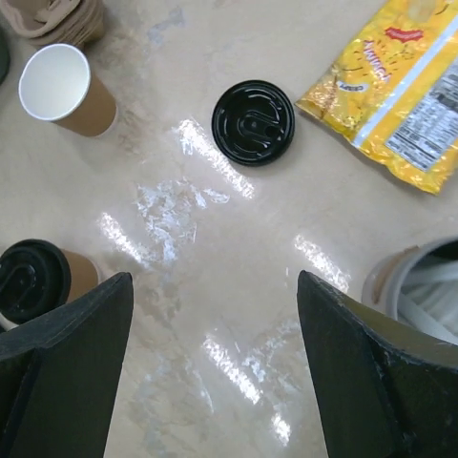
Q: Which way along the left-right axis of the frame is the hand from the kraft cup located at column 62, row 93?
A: right
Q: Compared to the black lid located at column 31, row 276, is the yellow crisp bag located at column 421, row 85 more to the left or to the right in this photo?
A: right
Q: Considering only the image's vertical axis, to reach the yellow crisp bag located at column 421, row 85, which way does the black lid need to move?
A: up
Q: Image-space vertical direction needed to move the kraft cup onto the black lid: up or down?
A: down
